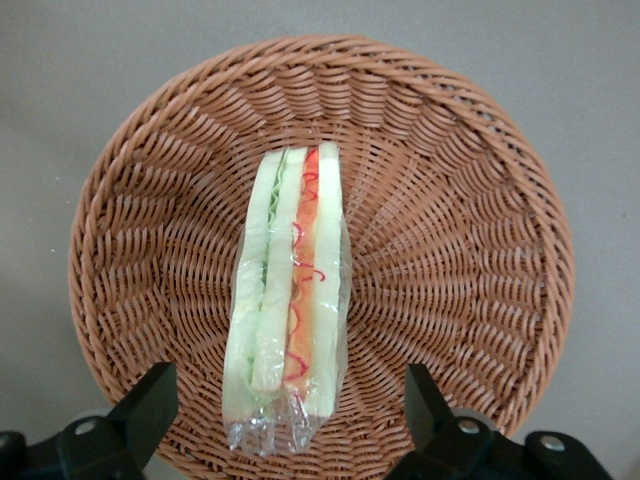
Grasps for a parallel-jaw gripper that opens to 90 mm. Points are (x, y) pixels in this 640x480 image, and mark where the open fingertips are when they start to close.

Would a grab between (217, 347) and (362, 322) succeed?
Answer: Yes

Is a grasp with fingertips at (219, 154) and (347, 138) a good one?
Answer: No

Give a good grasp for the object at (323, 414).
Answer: [[207, 339], [372, 323]]

